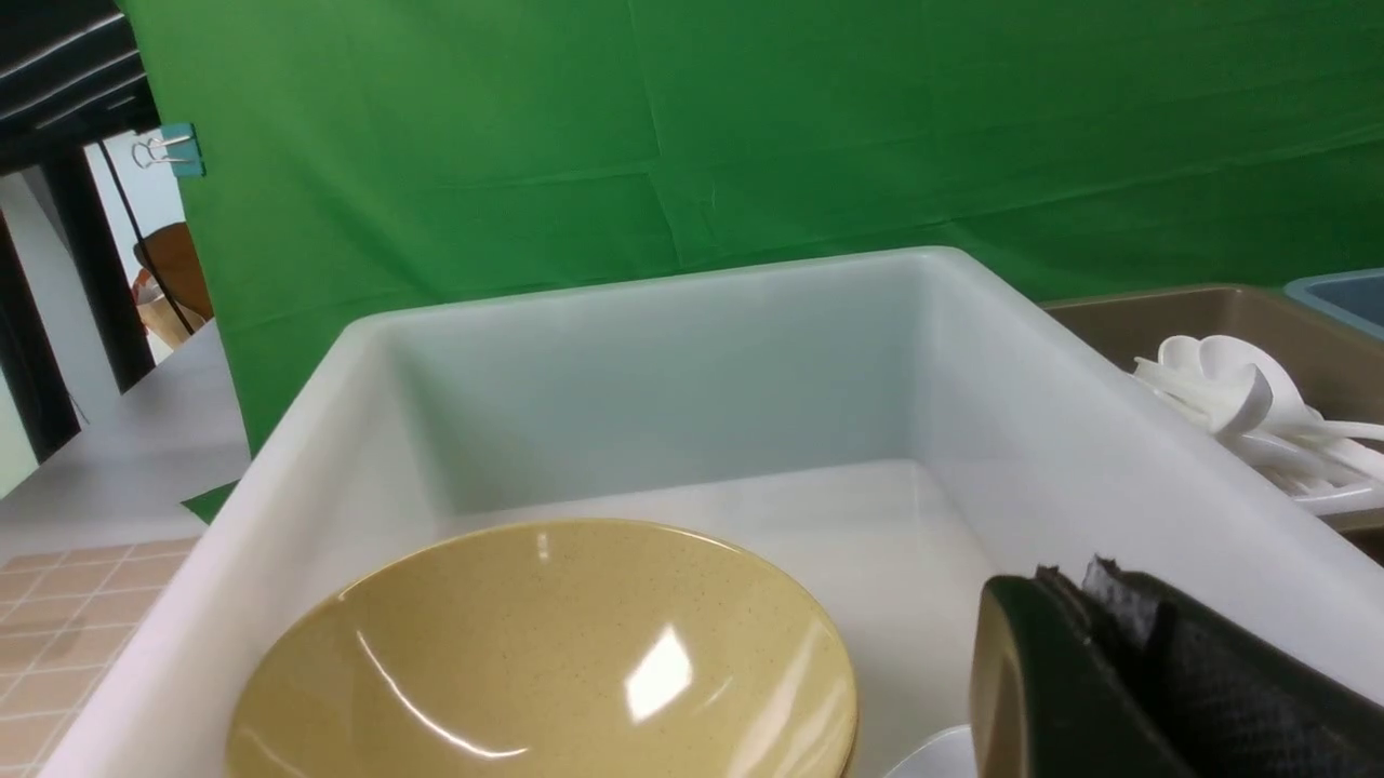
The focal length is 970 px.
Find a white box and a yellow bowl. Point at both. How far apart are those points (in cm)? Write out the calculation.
White box: at (843, 412), depth: about 68.0 cm
Yellow bowl: at (588, 646), depth: about 44.7 cm
Gap in the image plane: about 18.5 cm
Depth gap = 68.0 - 44.7 = 23.3 cm
Distance = sqrt(gap in the image plane^2 + depth gap^2) = sqrt(18.5^2 + 23.3^2) = 29.8 cm
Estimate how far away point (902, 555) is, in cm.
58.9
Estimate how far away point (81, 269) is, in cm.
118.7
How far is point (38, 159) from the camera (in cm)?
85.4
